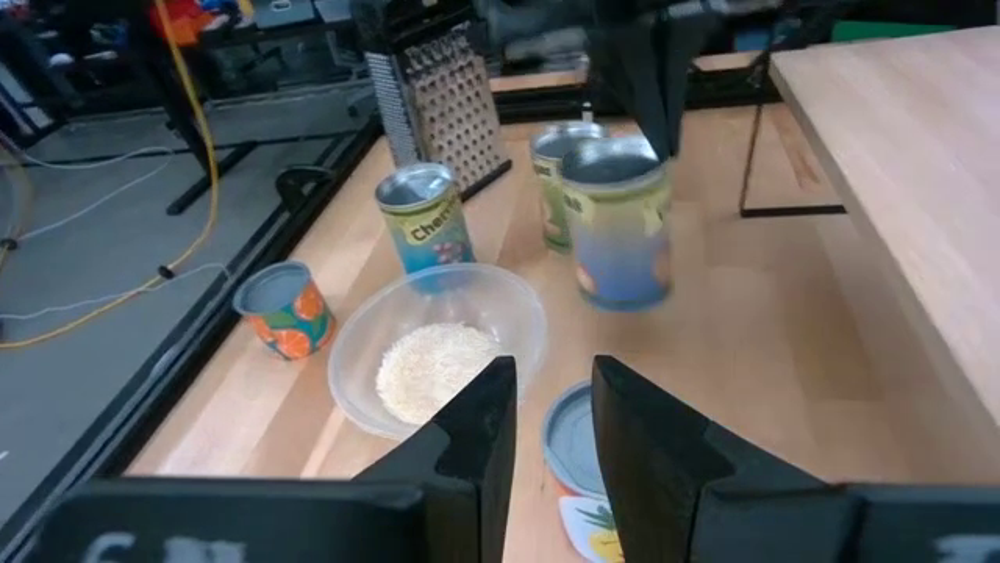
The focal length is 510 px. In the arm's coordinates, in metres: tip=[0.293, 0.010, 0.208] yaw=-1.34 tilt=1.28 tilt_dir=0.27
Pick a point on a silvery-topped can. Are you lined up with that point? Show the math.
Silvery-topped can: at (417, 193)
Going straight down, the gripper lands: below the picture
Gap right in the picture ≈ -0.098 m
Gap up in the picture ≈ 0.313 m
Picture right, in the arm's axes = (cos(yaw), sin(yaw)) = (cos(-1.34), sin(-1.34)) = (0.229, -0.973)
Picture up, in the arm's axes = (-sin(yaw), cos(yaw)) = (0.973, 0.229)
Move = gap right × picture right + gap up × picture up = -0.098 × (0.229, -0.973) + 0.313 × (0.973, 0.229) = (0.282, 0.167) m
Goal = tip + move = (0.293, 0.010) + (0.282, 0.167) = (0.575, 0.177) m
Distance to move = √(0.282² + 0.167²) = 0.328 m
Lined up (within 0.02 m)? 0.328 ≥ 0.02, so no
